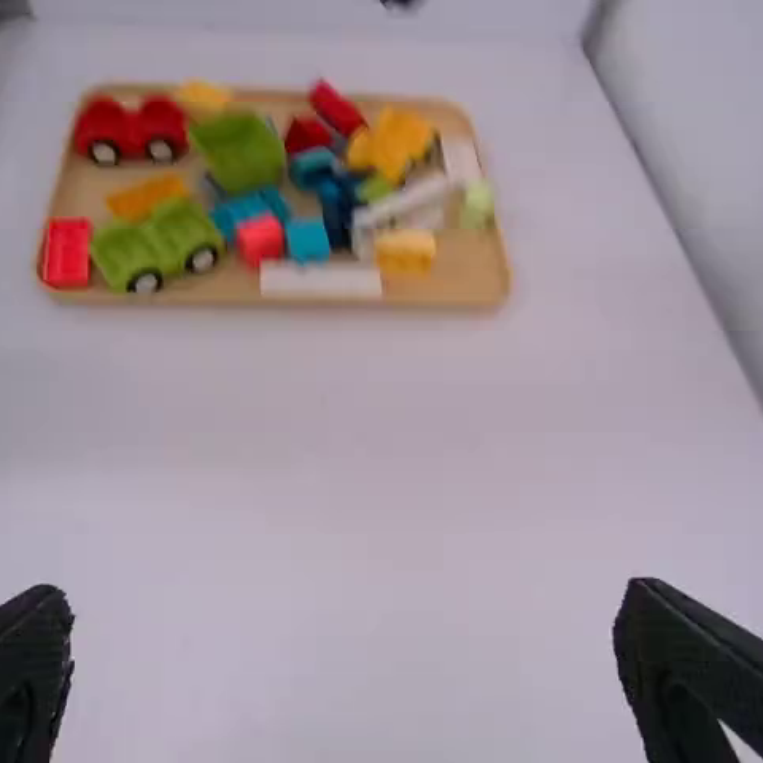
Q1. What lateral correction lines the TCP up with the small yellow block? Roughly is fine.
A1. 46 millimetres to the right

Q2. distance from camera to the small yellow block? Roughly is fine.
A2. approximately 492 millimetres

